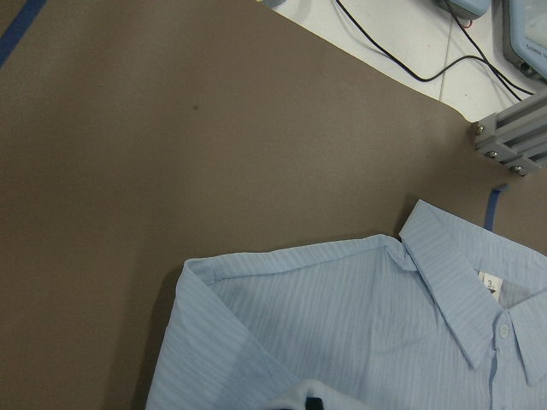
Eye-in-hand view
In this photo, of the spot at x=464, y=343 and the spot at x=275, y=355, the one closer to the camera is the spot at x=275, y=355.
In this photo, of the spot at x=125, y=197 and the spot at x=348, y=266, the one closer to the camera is the spot at x=125, y=197.
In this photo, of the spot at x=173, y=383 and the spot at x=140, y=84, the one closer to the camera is the spot at x=173, y=383.
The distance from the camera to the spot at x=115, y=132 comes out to 0.258 m.
